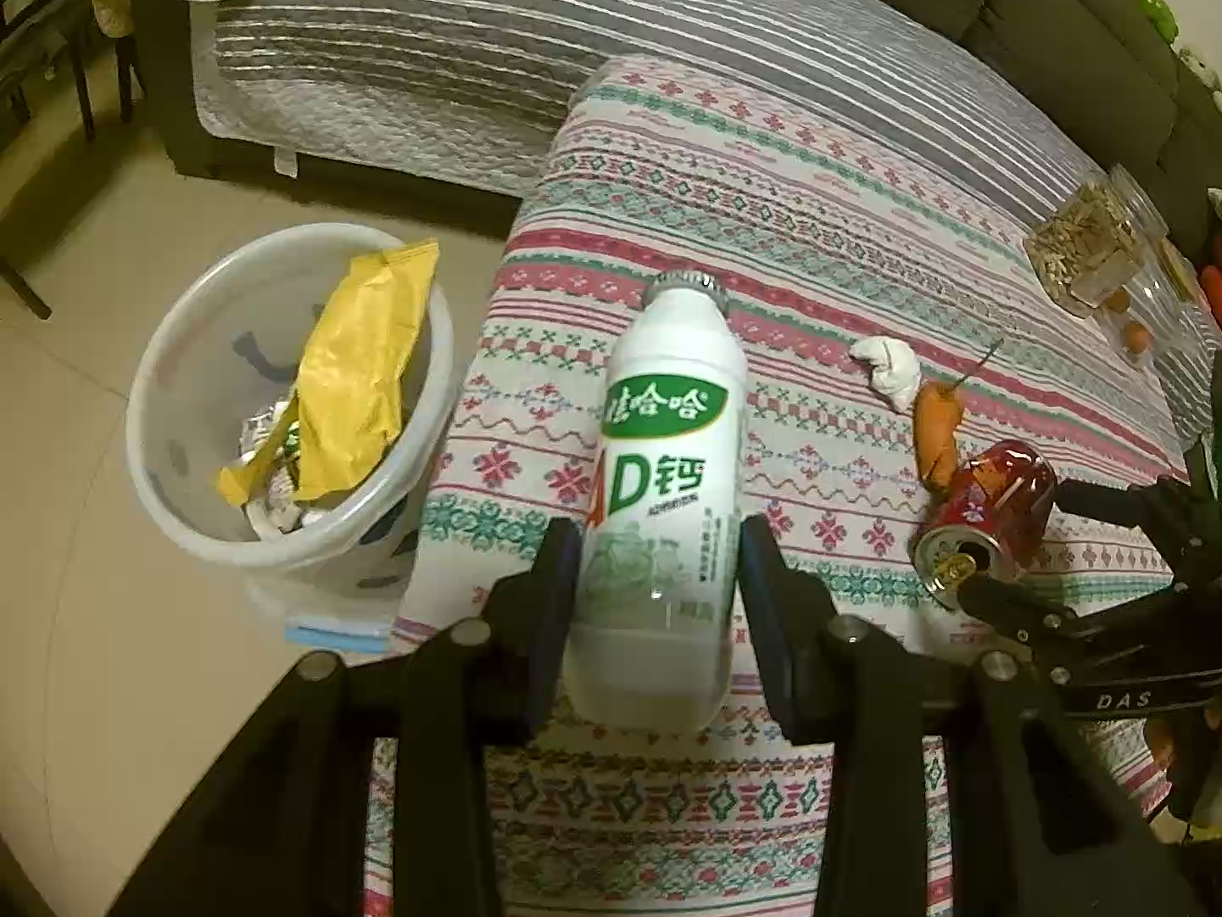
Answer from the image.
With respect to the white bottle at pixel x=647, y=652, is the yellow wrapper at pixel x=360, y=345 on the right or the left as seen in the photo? Left.
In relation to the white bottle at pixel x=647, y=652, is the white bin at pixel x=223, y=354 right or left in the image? Left.
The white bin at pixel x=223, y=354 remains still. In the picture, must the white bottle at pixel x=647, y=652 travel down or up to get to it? Up.
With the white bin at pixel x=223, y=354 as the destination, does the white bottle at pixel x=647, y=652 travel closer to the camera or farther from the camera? Farther.
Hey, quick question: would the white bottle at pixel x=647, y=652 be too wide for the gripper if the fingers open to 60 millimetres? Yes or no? No.
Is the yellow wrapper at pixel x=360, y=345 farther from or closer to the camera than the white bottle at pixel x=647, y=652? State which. Farther.
